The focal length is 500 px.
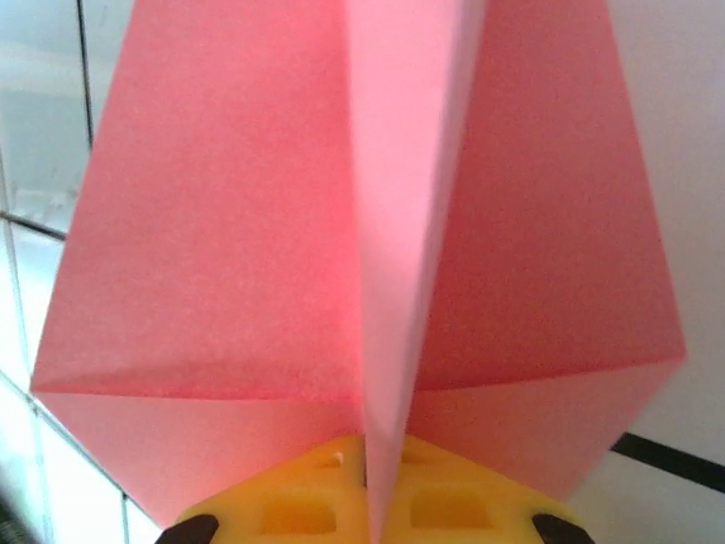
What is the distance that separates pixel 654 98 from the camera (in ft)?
0.21

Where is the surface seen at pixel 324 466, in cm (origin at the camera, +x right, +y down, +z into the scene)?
(-0.6, 3.0, 7.7)

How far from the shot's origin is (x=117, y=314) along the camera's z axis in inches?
3.83

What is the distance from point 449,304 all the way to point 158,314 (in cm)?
5.6

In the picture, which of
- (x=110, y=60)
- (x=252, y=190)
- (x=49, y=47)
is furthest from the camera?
(x=49, y=47)

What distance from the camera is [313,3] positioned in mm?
92

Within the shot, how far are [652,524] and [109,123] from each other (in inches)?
4.74

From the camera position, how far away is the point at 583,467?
0.08m

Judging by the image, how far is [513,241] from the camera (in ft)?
0.25

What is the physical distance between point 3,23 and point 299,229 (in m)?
0.20

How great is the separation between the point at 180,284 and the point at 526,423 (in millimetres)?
67

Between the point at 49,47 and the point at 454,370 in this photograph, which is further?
the point at 49,47

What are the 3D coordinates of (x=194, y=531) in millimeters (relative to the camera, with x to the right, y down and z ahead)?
(-20, 32, 60)

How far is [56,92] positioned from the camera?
0.593 feet

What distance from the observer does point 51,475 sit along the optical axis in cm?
26.5

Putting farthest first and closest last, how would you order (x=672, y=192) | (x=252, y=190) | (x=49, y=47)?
(x=49, y=47) → (x=252, y=190) → (x=672, y=192)

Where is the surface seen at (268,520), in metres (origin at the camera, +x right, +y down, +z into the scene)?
(-0.013, 0.035, 0.069)

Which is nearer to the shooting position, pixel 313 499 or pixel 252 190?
pixel 313 499

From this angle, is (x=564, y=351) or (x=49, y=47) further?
(x=49, y=47)

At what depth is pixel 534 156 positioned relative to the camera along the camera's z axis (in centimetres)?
7.3

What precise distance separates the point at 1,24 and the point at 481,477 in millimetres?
246

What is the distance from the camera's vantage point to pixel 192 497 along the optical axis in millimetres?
106

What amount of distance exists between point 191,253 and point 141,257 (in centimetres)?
1.1
